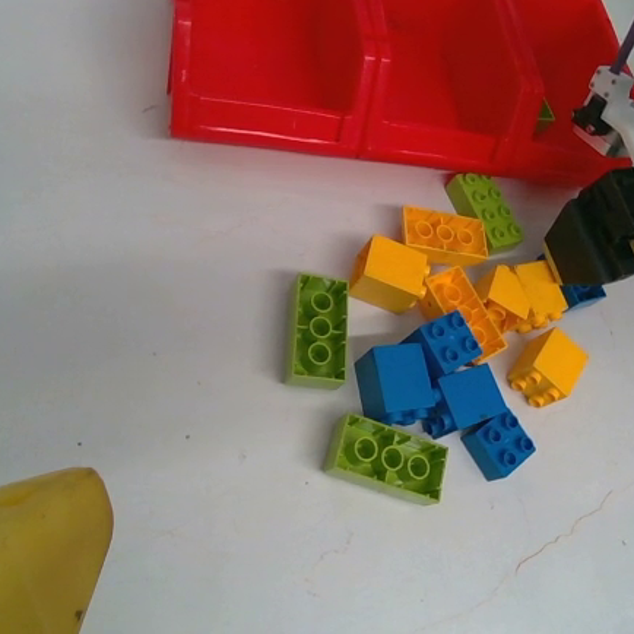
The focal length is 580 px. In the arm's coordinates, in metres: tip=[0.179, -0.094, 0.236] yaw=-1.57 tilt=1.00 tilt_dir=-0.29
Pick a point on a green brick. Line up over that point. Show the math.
Green brick: pixel (373, 455)
Going straight down, the gripper lands at: (206, 557)
Error right in the picture ≈ 0.077 m
Error up in the picture ≈ 0.050 m
Picture right, in the arm's axes = (cos(yaw), sin(yaw)) = (cos(-1.57), sin(-1.57)) = (0.001, -1.000)
Picture up, in the arm's axes = (-sin(yaw), cos(yaw)) = (1.000, 0.001)
Move = error right × picture right + error up × picture up = 0.077 × (0.001, -1.000) + 0.050 × (1.000, 0.001) = (0.050, -0.077) m
New position = tip + move = (0.179, -0.094) + (0.050, -0.077) = (0.229, -0.171) m
Length of the move = √(0.050² + (-0.077)²) = 0.092 m
Lined up before moving (within 0.02 m)? 0.092 ≥ 0.02, so no
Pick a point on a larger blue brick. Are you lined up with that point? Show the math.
Larger blue brick: pixel (498, 444)
Going straight down, the gripper lands at: (206, 557)
Error right in the picture ≈ 0.160 m
Error up in the picture ≈ 0.063 m
Picture right, in the arm's axes = (cos(yaw), sin(yaw)) = (cos(-1.57), sin(-1.57)) = (0.001, -1.000)
Picture up, in the arm's axes = (-sin(yaw), cos(yaw)) = (1.000, 0.001)
Move = error right × picture right + error up × picture up = 0.160 × (0.001, -1.000) + 0.063 × (1.000, 0.001) = (0.063, -0.160) m
New position = tip + move = (0.179, -0.094) + (0.063, -0.160) = (0.242, -0.254) m
Length of the move = √(0.063² + (-0.160)²) = 0.172 m
Lined up (within 0.02 m)? 0.172 ≥ 0.02, so no
